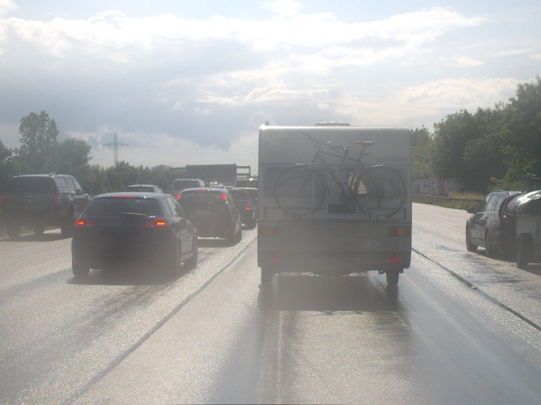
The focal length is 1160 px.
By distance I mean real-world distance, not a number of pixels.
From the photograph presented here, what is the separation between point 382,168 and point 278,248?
5.89 feet

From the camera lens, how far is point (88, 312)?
45.1ft

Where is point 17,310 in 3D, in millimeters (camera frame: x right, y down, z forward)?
(-3060, 1296, 13972)

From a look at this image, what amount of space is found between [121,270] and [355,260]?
169 inches

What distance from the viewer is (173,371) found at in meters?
9.51

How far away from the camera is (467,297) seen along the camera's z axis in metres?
16.0

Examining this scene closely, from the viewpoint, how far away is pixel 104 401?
828 cm

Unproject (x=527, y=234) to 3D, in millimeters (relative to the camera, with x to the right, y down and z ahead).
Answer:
(5148, 637, 23263)

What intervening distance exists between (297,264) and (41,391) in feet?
25.7

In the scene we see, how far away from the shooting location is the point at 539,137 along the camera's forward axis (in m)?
76.8

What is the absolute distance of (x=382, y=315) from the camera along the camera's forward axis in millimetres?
15784

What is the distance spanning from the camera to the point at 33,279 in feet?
61.0

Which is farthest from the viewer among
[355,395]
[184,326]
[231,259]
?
[231,259]

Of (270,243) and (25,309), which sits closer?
(25,309)

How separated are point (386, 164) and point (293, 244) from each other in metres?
1.69

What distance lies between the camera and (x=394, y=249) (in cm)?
1579

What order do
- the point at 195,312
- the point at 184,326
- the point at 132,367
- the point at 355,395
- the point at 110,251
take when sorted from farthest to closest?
the point at 110,251
the point at 195,312
the point at 184,326
the point at 132,367
the point at 355,395

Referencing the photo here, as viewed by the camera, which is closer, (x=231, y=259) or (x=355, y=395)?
(x=355, y=395)

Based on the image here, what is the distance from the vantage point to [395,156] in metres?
15.9

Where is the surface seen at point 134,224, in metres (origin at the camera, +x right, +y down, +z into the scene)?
(-2.13, 0.35, 18.10)

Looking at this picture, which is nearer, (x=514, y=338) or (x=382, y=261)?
(x=514, y=338)

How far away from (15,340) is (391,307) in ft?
20.0

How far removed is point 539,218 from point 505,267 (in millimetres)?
1799
